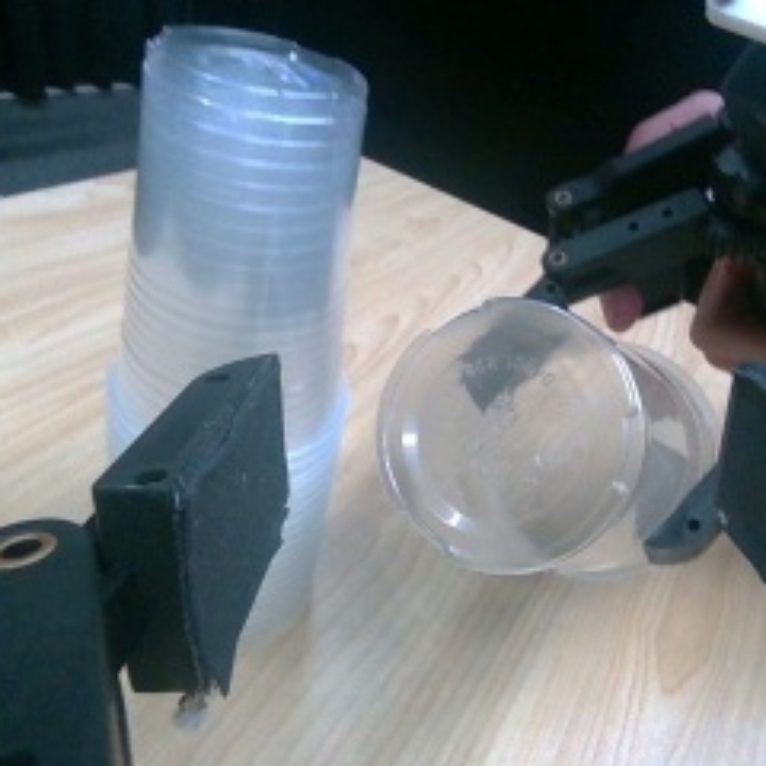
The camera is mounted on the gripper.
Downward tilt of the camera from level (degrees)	35
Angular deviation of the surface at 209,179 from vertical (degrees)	4
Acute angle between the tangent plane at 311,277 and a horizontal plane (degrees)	86
